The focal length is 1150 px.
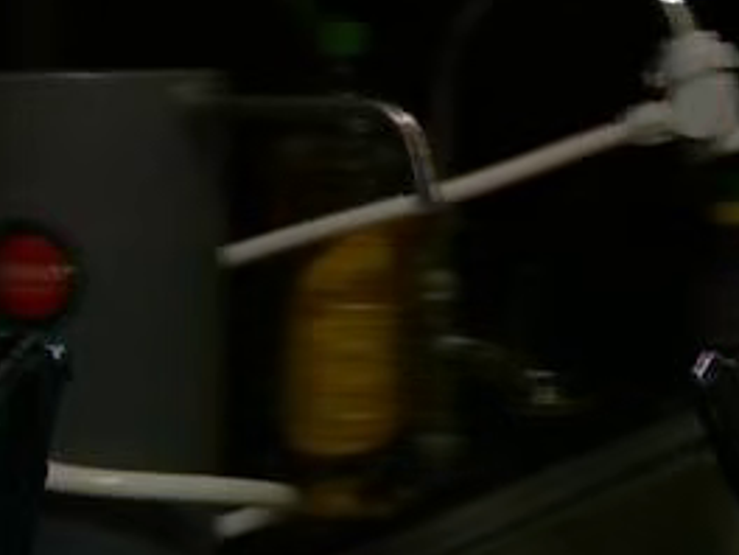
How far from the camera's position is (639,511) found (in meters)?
0.728

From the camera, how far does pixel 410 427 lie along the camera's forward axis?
66.9cm

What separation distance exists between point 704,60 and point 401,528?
0.282 m

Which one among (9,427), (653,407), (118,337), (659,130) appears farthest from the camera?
(653,407)

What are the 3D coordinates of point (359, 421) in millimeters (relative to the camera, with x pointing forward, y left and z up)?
(614, 6, -76)

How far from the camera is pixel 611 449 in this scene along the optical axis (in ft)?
2.424

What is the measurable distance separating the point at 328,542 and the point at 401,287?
0.140m

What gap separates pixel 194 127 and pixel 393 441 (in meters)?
0.235

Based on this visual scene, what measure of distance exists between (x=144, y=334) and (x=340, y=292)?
0.521 feet

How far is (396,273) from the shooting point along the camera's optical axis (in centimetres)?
61.9

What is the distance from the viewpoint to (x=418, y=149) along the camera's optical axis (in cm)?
42.5

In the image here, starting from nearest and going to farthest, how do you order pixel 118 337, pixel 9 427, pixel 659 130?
1. pixel 9 427
2. pixel 118 337
3. pixel 659 130

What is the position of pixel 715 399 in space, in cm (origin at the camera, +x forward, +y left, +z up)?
(11.1, -3.3, -1.2)

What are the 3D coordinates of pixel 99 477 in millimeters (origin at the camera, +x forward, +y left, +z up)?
(459, 109, -80)

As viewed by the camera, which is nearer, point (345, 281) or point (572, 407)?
point (345, 281)

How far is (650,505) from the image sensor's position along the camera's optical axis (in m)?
0.732

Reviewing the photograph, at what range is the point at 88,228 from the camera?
450 millimetres

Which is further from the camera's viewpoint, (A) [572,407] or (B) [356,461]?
(A) [572,407]

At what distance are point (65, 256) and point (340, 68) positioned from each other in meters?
0.181

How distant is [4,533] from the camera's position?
87 millimetres

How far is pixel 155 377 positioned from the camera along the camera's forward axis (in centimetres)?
47.4

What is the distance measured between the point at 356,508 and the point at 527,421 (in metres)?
0.169

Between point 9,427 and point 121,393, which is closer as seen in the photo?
point 9,427
